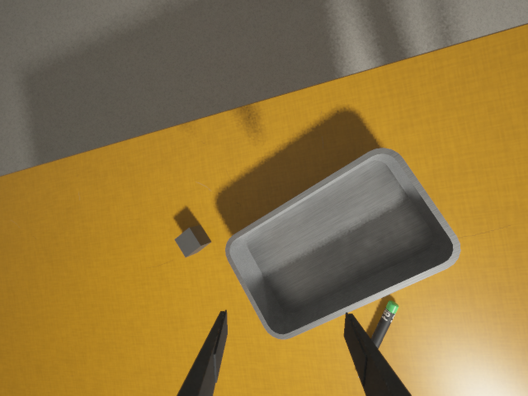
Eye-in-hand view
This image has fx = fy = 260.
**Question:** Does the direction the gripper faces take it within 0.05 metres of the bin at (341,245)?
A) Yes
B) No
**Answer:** B)

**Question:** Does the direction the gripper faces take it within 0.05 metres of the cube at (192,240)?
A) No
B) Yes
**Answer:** A)

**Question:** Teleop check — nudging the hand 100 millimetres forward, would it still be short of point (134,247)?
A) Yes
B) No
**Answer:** A)

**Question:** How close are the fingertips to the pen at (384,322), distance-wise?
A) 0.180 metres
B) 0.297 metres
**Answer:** A)

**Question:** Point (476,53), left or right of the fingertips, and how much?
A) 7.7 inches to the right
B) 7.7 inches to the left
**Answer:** A)

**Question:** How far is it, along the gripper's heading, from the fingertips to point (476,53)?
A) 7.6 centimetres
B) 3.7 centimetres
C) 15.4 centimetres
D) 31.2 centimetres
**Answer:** C)

